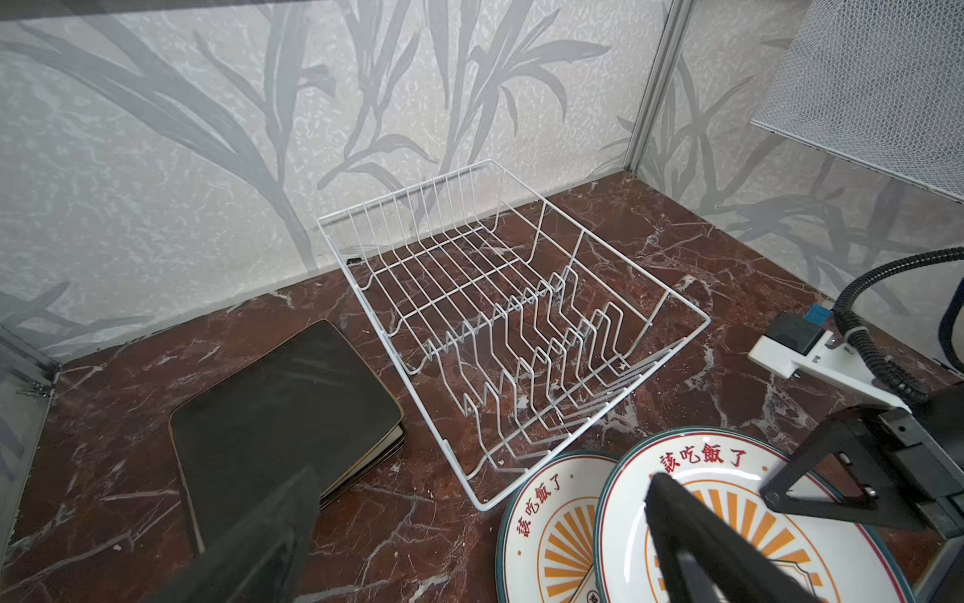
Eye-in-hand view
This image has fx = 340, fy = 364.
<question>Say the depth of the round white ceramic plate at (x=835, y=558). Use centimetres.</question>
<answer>24.8 cm.</answer>
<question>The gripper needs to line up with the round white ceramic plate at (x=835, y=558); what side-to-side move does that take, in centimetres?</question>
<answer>Right: 26.3 cm.</answer>
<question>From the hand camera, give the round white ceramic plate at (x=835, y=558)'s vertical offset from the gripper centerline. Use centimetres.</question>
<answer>Down: 18.2 cm.</answer>
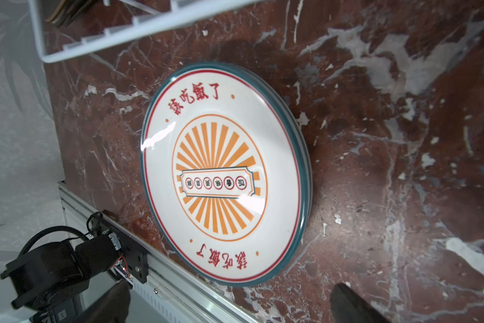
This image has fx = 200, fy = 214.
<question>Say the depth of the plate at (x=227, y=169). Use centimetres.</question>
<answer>20.2 cm.</answer>
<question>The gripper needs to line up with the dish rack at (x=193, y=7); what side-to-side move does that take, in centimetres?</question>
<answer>Left: 1.1 cm.</answer>
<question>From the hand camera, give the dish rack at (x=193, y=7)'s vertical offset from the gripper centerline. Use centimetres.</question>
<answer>Up: 10.5 cm.</answer>
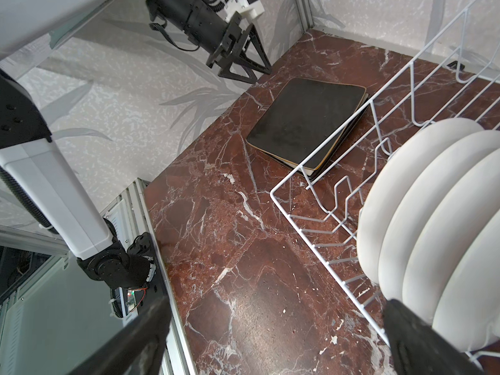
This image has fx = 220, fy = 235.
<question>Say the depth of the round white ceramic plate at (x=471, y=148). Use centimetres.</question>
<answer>18.2 cm.</answer>
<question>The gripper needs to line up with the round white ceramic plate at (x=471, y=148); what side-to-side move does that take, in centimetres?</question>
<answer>Right: 17.0 cm.</answer>
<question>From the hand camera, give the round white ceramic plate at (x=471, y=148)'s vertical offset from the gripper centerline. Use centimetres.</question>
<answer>Up: 3.2 cm.</answer>
